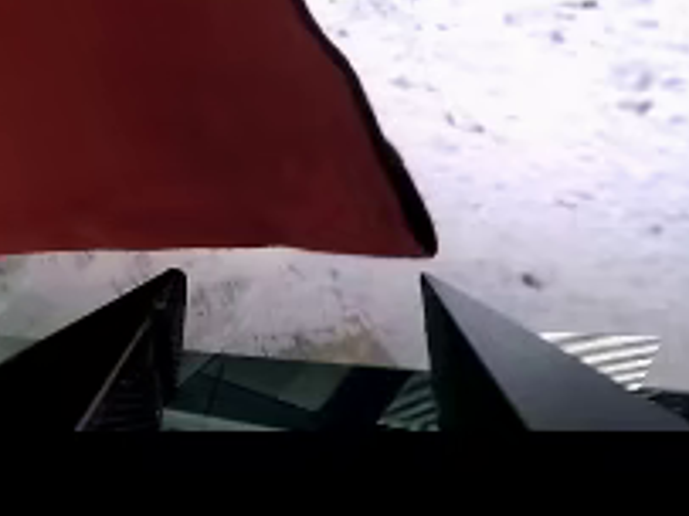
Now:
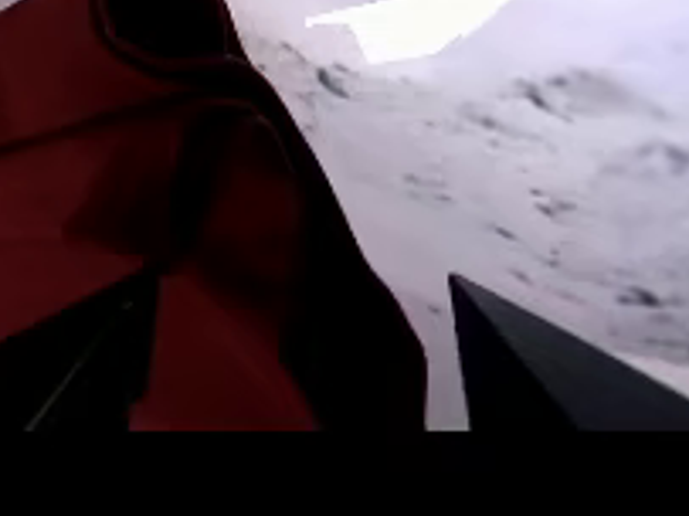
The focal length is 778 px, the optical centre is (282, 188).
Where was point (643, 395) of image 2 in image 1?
on the gripper
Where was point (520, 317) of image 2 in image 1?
on the gripper
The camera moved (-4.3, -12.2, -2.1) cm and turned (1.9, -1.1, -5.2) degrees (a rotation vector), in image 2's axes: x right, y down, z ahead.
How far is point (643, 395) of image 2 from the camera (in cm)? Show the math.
In image 1: it moves with the camera, so can't triangulate
Depth by eye: about 10.7 cm
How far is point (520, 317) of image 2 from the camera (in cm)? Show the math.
In image 1: it moves with the camera, so can't triangulate
Depth by eye: about 13.8 cm
